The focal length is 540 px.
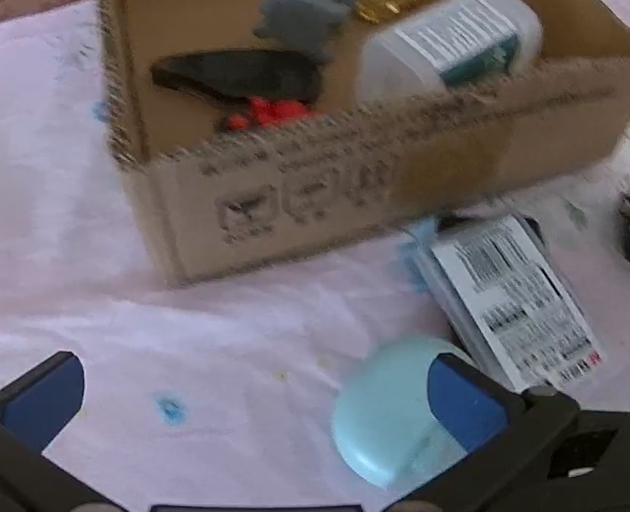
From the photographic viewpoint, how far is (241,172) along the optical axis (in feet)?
0.569

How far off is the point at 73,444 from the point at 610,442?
0.578ft

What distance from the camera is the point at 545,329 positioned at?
0.197m

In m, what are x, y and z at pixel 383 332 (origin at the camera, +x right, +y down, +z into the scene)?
(0.028, 0.030, 0.215)

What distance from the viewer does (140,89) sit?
26.1cm

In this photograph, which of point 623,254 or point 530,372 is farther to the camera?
point 623,254

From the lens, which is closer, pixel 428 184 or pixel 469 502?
pixel 469 502

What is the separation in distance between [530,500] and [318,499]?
13.0cm

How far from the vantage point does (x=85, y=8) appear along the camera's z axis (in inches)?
13.10

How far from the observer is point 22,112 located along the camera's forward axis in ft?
0.895

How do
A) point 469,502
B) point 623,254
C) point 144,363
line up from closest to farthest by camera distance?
point 469,502 → point 144,363 → point 623,254

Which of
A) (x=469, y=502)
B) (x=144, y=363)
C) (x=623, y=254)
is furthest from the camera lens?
(x=623, y=254)

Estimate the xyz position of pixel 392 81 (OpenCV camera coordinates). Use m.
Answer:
(0.032, -0.069, 0.208)

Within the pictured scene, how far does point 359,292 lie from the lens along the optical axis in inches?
8.82

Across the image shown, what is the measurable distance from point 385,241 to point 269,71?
3.94 inches

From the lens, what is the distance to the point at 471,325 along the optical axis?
199 millimetres

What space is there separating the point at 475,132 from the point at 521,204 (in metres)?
0.069

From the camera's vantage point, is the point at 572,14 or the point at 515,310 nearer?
the point at 515,310

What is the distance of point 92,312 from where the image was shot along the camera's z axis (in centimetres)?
20.9

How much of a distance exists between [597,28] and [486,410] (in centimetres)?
23.7

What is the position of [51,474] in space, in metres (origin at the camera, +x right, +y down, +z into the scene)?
(-0.036, 0.032, 0.066)

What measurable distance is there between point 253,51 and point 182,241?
0.123m

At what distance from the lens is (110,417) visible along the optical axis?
18.8 centimetres
